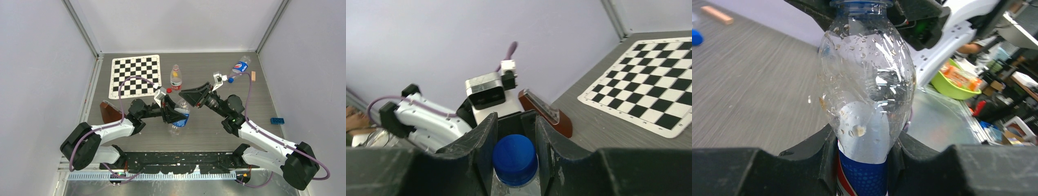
- Is the blue cap seen at (x=515, y=160) at less than 4 cm from the camera?
= No
- Can you tell me which is farther away, pixel (x=621, y=133) or pixel (x=653, y=138)?
= pixel (x=621, y=133)
- How much distance separates the camera from pixel (x=584, y=58) in centimetres? Number only.
= 81.5
- Pixel (x=562, y=126) farther than pixel (x=620, y=129) by in centimetres? Number only.
= 9.1
